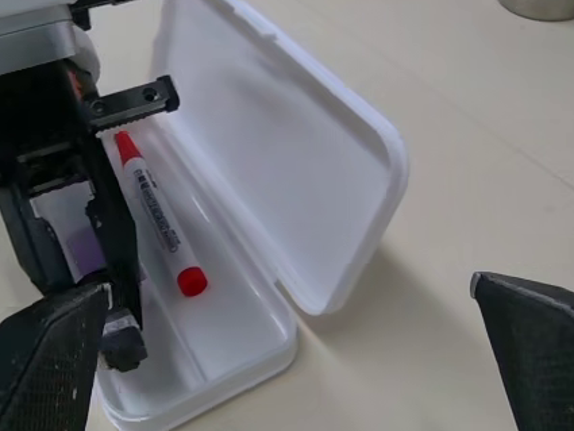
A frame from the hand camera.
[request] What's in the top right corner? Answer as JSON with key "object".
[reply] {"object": "bottom of a round metallic object"}
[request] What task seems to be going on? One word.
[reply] Packing
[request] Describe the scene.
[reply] An open white plastic case sits on a pale tabletop, with a red-capped marker and something purple inside it. A black and grey robot gripper reaches over the case from the left. Dark gripper fingers show at the lower left and right edges, and the bottom of a metallic round object is at the top right.
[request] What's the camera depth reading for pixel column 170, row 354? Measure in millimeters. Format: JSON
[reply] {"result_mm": 225}
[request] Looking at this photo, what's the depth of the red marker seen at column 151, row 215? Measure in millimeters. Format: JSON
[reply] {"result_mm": 272}
